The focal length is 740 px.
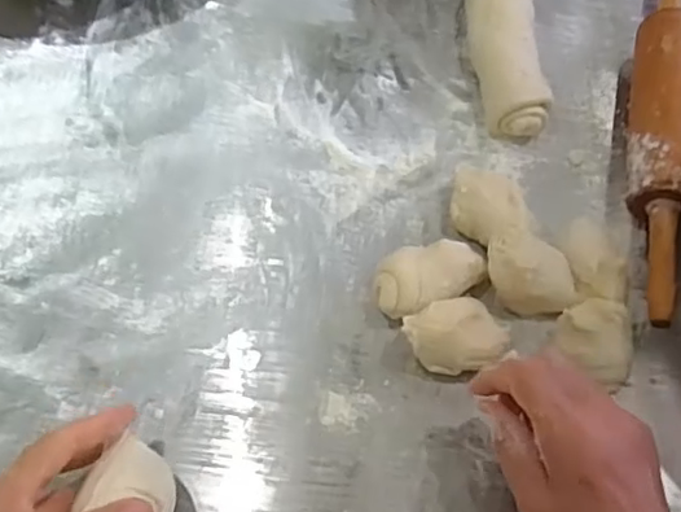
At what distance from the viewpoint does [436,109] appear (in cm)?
57.8

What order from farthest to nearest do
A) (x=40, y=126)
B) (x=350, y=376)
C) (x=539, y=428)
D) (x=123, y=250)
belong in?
(x=40, y=126), (x=123, y=250), (x=350, y=376), (x=539, y=428)

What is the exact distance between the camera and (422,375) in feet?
1.560

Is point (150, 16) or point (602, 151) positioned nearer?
point (602, 151)

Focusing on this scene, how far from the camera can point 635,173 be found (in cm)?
49.2

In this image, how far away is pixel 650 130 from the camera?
1.638ft

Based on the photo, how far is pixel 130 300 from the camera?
515 millimetres

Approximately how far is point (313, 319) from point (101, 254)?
0.157 meters

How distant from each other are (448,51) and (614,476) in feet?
1.278

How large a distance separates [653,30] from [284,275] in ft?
1.103

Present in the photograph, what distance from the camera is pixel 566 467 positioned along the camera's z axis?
0.342 meters

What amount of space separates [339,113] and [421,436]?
262 mm

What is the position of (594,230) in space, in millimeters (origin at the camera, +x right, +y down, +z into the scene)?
(172, -18, 482)

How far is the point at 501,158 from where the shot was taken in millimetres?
554

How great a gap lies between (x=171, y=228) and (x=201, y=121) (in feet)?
0.319

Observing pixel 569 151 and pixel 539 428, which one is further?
pixel 569 151

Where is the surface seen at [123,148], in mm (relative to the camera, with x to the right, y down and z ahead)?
(-161, -80, 577)

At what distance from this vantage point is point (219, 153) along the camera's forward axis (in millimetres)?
567

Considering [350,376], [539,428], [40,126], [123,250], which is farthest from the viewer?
[40,126]

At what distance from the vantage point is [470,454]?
44.9cm

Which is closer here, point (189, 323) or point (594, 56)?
point (189, 323)

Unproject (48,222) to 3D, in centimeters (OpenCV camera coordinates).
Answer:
(-20.5, -2.4, 55.0)

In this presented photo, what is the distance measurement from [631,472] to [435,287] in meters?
0.176
